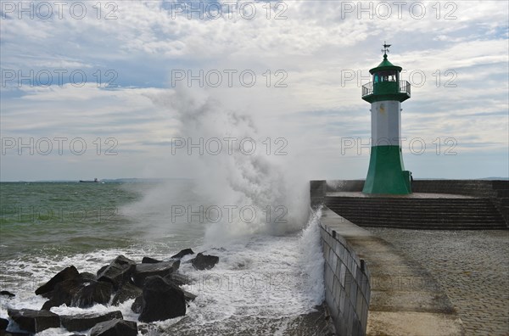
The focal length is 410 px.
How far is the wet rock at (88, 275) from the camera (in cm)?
957.4
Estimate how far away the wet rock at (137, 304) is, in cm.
762.5
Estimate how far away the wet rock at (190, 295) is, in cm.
813.3
